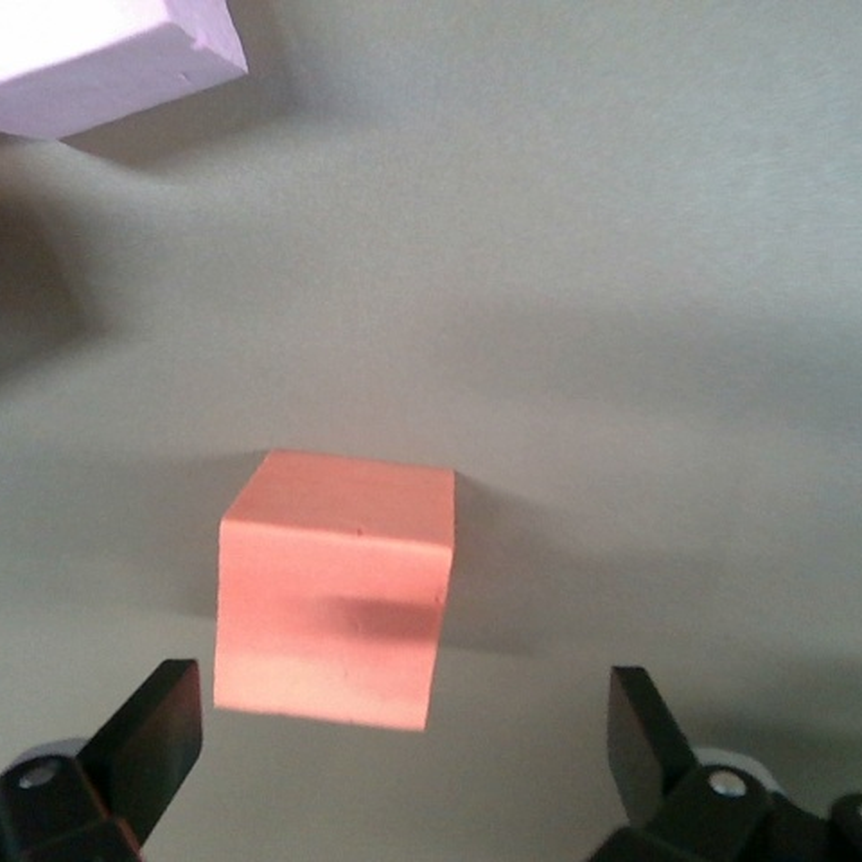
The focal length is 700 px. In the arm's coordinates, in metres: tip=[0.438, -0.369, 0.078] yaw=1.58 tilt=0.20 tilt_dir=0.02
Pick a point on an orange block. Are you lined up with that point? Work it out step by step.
Orange block: at (338, 546)
Where the gripper would land: (411, 637)
Gap right in the picture ≈ -0.018 m
Gap up in the picture ≈ 0.028 m
Picture right, in the arm's axes = (cos(yaw), sin(yaw)) = (cos(1.58), sin(1.58)) = (-0.009, 1.000)
Picture up, in the arm's axes = (-sin(yaw), cos(yaw)) = (-1.000, -0.009)
Move = gap right * picture right + gap up * picture up = -0.018 * (-0.009, 1.000) + 0.028 * (-1.000, -0.009) = (-0.028, -0.018) m
New position = tip + move = (0.438, -0.369) + (-0.028, -0.018) = (0.410, -0.387) m
Distance to move = sqrt((-0.028)^2 + (-0.018)^2) = 0.033 m
Lined up (within 0.02 m)? 0.033 >= 0.02, so no
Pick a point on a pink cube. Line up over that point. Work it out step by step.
Pink cube: at (18, 67)
Where the gripper would land: (411, 637)
Gap right in the picture ≈ -0.080 m
Gap up in the picture ≈ 0.143 m
Picture right, in the arm's axes = (cos(yaw), sin(yaw)) = (cos(1.58), sin(1.58)) = (-0.009, 1.000)
Picture up, in the arm's axes = (-sin(yaw), cos(yaw)) = (-1.000, -0.009)
Move = gap right * picture right + gap up * picture up = -0.080 * (-0.009, 1.000) + 0.143 * (-1.000, -0.009) = (-0.142, -0.081) m
New position = tip + move = (0.438, -0.369) + (-0.142, -0.081) = (0.296, -0.450) m
Distance to move = sqrt((-0.142)^2 + (-0.081)^2) = 0.163 m
Lined up before moving (within 0.02 m)? 0.163 >= 0.02, so no
